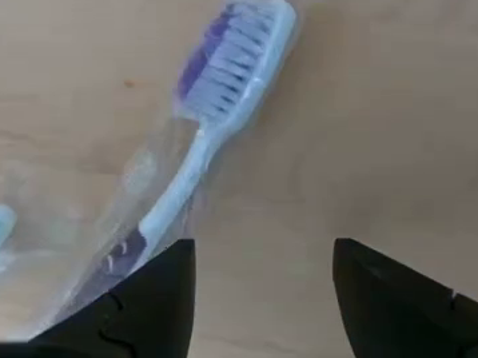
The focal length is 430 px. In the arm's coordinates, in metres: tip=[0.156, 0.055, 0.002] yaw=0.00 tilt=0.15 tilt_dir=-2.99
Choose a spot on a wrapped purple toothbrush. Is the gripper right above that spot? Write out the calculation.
Wrapped purple toothbrush: pixel (210, 107)
Spot straight below the gripper: (266, 234)
Gap right in the picture ~ -0.015 m
Gap up in the picture ~ 0.035 m
Picture right, in the arm's axes = (cos(yaw), sin(yaw)) = (cos(0.00), sin(0.00)) = (1.000, 0.000)
Picture up, in the arm's axes = (-sin(yaw), cos(yaw)) = (0.000, 1.000)
Move = gap right * picture right + gap up * picture up = -0.015 * (1.000, 0.000) + 0.035 * (0.000, 1.000) = (-0.015, 0.035) m
Goal = tip + move = (0.156, 0.055) + (-0.015, 0.035) = (0.141, 0.090) m
Length of the move = sqrt((-0.015)**2 + 0.035**2) = 0.038 m
Lined up (within 0.02 m)? 0.038 >= 0.02, so no
